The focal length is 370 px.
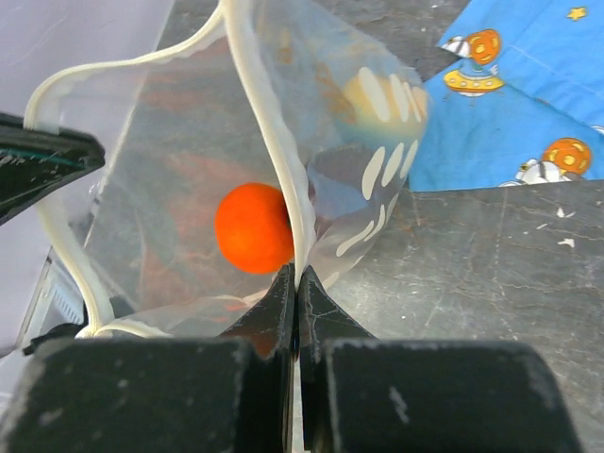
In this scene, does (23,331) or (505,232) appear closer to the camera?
(505,232)

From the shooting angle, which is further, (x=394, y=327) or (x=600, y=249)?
(x=394, y=327)

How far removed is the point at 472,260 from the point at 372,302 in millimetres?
105

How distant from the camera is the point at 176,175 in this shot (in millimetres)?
525

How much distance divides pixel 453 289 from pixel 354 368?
13.49 inches

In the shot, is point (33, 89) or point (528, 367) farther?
point (33, 89)

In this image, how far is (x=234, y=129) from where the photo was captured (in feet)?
1.589

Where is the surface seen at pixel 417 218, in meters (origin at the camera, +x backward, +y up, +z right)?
(-0.364, 0.009, 0.114)

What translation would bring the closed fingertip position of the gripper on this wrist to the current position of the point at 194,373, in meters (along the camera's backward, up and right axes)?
(0.117, 0.004, -0.008)

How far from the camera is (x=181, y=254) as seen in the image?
505 mm

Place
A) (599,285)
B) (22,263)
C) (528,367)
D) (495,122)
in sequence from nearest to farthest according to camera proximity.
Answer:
1. (528,367)
2. (599,285)
3. (495,122)
4. (22,263)

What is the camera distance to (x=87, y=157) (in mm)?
176

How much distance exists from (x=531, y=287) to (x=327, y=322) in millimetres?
296

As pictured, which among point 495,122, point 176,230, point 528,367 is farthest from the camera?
point 176,230

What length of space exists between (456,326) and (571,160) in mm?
171

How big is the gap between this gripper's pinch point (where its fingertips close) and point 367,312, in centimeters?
25.3

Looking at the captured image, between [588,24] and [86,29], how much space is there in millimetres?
629

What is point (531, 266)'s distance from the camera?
314 millimetres

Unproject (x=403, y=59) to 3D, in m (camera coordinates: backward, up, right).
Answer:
(-0.379, 0.174, 0.105)

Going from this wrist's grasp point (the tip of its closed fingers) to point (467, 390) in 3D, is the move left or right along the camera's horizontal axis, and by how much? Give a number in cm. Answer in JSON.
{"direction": "right", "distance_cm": 1.6}

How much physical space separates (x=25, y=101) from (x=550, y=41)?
0.659 meters

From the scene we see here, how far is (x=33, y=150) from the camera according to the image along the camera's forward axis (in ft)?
0.531

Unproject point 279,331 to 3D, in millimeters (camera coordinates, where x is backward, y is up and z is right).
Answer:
(-82, -23, -5)

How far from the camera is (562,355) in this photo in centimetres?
30.0

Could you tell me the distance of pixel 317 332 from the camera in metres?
0.081

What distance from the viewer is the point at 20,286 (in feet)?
2.212

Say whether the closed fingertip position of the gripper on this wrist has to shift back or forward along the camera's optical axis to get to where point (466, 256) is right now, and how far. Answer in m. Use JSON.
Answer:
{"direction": "forward", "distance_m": 0.190}
